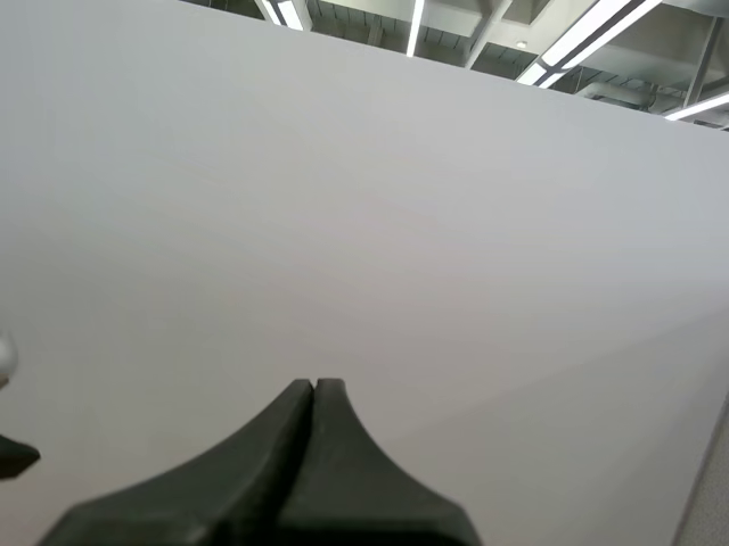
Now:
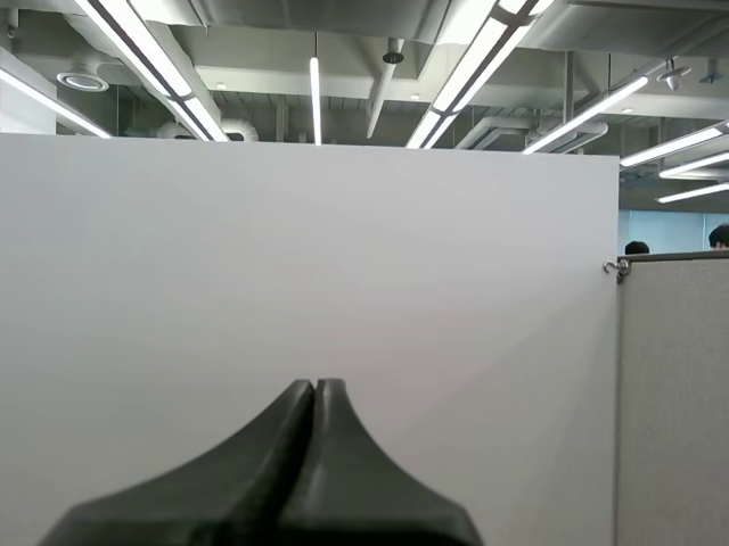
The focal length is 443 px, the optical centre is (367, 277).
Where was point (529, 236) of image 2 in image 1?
[658, 230]
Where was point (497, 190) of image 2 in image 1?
[634, 163]
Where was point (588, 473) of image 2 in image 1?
[644, 522]
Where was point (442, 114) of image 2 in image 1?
[549, 69]
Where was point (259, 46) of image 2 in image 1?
out of view
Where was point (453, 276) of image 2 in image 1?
[549, 259]
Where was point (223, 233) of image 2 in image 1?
[288, 146]
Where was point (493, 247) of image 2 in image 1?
[609, 234]
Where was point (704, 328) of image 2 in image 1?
out of view
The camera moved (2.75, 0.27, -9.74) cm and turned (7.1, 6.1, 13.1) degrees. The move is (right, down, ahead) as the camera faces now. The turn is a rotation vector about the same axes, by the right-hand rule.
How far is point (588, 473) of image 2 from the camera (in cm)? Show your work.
Match in image 1: (644, 522)
Lens distortion: small
Corrected for the turn = (644, 522) rotated by (-7.1, -6.1, -13.1) degrees = (652, 513)
Parallax in x = 652 − 588 = 64 px
Pixels from centre = 652 − 367 = 285 px
Depth = (focal length × move right − pixels from centre × move ahead) ÷ parallax = (443 × 2.75 − 285 × (-9.74)) ÷ 64 = (1218.25 − (-2775.9)) ÷ 64 = 3994.15 ÷ 64 = 62.4 cm
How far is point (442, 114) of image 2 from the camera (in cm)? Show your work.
Match in image 1: (549, 69)
Lens distortion: small
Corrected for the turn = (549, 69) rotated by (-7.1, -6.1, -13.1) degrees = (448, 110)
Parallax in x = 448 − 442 = 6 px, too small to triangulate
Depth ≈ 336.3 cm
